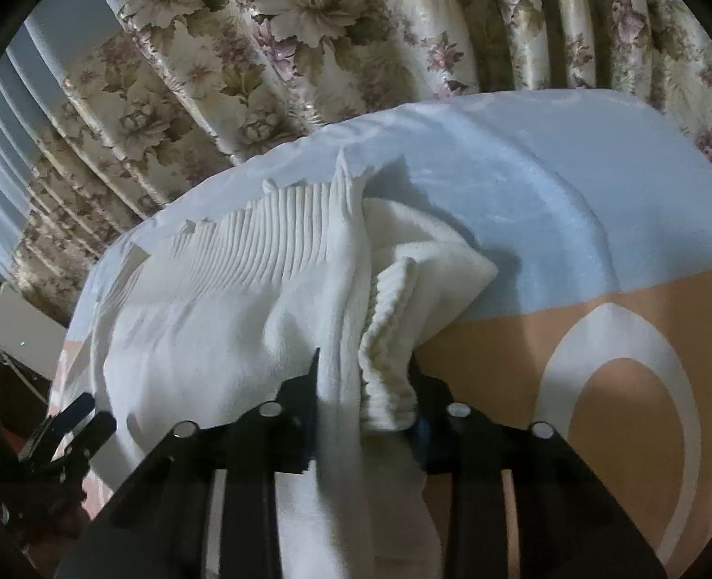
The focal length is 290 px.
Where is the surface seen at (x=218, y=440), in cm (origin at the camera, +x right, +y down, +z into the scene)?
(-4.0, 4.4, 6.8)

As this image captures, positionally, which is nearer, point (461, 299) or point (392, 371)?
point (392, 371)

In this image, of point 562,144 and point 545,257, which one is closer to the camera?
point 545,257

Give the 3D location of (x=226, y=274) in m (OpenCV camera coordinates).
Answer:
(-0.093, -0.011, 0.191)

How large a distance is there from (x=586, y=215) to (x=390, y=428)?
15.2 cm

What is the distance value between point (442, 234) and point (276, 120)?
0.526m

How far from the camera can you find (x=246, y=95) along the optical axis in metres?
0.434

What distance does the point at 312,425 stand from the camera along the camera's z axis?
3.09 inches

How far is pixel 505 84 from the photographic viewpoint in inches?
12.81

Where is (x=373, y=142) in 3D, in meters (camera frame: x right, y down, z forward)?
(0.015, -0.130, 0.229)

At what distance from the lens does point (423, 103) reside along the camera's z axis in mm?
237

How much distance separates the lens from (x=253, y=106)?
45.8 centimetres

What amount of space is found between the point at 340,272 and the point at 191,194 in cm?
35.5

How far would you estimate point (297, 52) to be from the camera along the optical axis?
289 millimetres

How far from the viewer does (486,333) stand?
0.387 ft

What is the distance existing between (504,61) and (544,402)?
47.3 centimetres

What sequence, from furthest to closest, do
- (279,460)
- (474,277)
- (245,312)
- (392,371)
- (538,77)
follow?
(538,77) → (245,312) → (474,277) → (392,371) → (279,460)

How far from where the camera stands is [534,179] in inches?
5.67

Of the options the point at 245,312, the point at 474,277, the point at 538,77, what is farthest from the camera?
the point at 538,77

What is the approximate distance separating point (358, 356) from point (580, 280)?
4.42 inches

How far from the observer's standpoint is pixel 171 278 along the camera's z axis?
0.736ft

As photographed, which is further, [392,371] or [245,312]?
[245,312]

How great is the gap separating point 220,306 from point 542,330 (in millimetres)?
171
